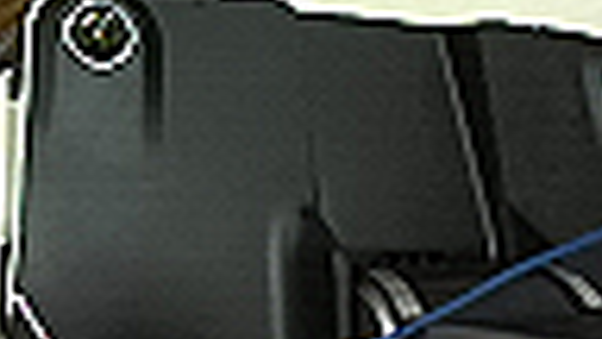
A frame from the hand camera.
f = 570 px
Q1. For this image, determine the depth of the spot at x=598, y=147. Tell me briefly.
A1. Estimated at 23.8 inches.

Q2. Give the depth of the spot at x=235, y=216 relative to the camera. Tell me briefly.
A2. Estimated at 16.8 inches.

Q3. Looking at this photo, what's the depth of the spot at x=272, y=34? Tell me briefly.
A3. Depth: 18.6 inches.

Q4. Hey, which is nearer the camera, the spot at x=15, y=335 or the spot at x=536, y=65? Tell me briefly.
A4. The spot at x=15, y=335 is nearer the lens.

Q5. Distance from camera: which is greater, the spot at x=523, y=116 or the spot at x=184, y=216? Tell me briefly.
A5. My answer is the spot at x=523, y=116.

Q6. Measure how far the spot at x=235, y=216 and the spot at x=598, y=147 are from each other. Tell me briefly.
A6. Approximately 15.7 inches.

